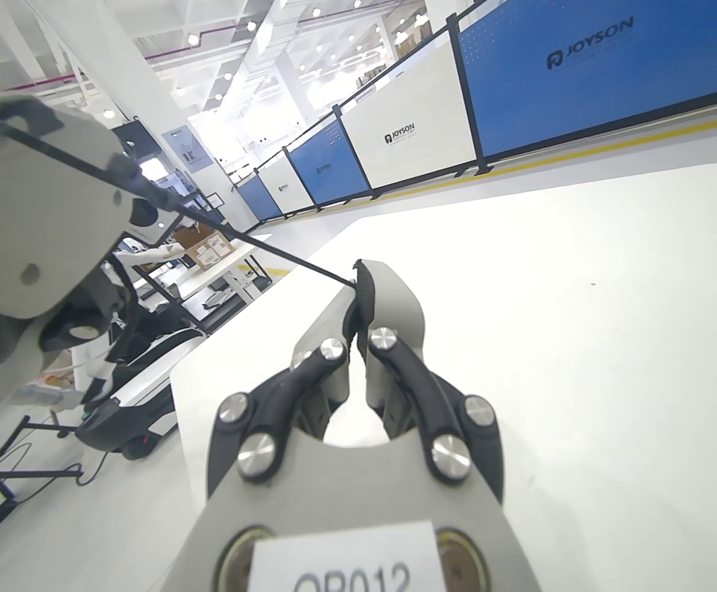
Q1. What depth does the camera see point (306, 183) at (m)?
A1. 3.488 metres

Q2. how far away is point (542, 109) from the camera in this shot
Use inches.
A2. 61.8 inches

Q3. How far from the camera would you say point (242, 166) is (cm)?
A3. 445.3 centimetres

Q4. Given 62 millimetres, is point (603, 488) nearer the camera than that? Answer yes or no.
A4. No

